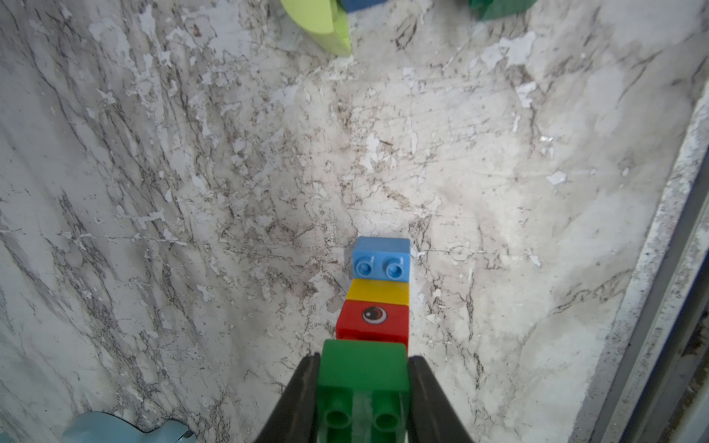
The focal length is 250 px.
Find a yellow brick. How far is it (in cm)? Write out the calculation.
Location: (377, 292)
Edges: (349, 288), (409, 294)
Apparent size = sqrt((409 - 349)^2 + (294 - 288)^2) = 60 px
Actual size: about 2.9 cm
Depth = focal length * actual size / apparent size = 250 * 2.9 / 60 = 12.1 cm
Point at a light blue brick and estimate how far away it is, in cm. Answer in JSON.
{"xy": [381, 257], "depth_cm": 12.9}
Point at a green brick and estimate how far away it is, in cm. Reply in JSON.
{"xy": [362, 370], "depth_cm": 7.2}
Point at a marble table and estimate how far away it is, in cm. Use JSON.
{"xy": [192, 172], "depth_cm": 16.3}
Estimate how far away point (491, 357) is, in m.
0.168
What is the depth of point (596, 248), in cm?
13.3
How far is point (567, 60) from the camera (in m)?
0.110
